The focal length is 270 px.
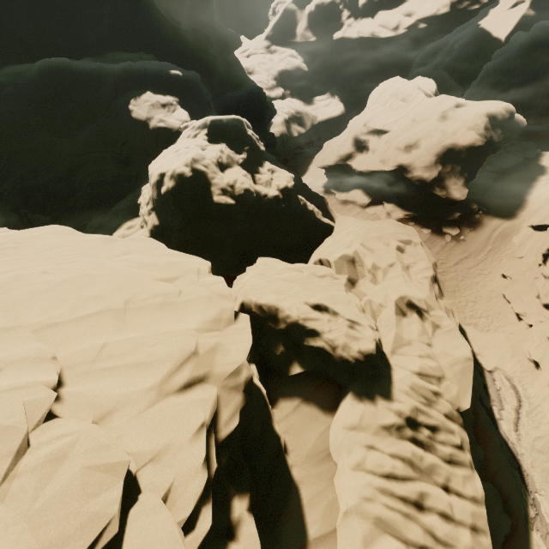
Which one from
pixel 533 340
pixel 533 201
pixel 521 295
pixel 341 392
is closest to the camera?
pixel 341 392

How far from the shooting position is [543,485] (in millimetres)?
11008

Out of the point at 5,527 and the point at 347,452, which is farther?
the point at 347,452

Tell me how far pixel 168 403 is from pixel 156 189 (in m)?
11.3

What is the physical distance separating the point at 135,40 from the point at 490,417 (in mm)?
40107

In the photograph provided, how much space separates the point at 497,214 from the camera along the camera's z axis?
21.9 meters

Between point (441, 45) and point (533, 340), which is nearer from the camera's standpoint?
point (533, 340)

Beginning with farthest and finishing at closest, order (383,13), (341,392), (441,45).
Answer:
(441,45), (383,13), (341,392)

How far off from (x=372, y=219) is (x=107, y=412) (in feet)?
78.1

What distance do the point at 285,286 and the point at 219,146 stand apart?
9555mm

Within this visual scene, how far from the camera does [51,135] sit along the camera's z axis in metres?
18.6

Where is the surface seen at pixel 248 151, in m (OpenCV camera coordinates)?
(-1.61, -7.57, 16.88)

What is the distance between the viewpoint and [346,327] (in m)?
10.5

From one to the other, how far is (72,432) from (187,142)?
1456 cm

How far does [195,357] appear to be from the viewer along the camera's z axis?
7.30 m

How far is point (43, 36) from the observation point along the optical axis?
74.7 ft

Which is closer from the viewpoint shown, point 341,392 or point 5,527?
point 5,527

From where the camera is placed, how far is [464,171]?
22.8 m

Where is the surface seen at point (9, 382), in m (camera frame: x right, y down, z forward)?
(-5.33, 2.16, 5.51)

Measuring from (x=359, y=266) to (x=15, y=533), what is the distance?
13.4 meters

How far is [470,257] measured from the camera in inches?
789

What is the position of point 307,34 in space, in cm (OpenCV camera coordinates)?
(574, -4165, 4769)

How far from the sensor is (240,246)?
18.3 m
